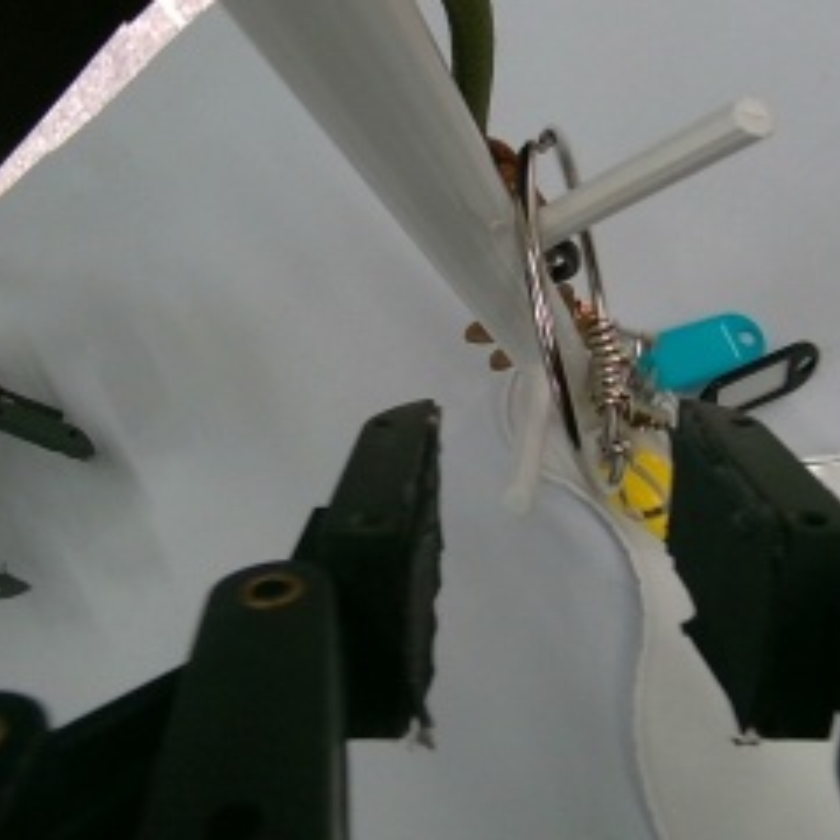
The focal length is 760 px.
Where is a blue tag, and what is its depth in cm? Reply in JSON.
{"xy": [701, 348], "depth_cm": 26.0}
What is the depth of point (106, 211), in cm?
37.7
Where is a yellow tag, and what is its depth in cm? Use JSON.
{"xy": [642, 481], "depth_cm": 24.8}
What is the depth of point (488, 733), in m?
0.27
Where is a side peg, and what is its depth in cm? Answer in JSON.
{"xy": [652, 166], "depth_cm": 12.5}
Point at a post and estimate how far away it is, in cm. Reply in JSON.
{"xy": [400, 159], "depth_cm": 11.3}
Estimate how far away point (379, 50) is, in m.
0.10
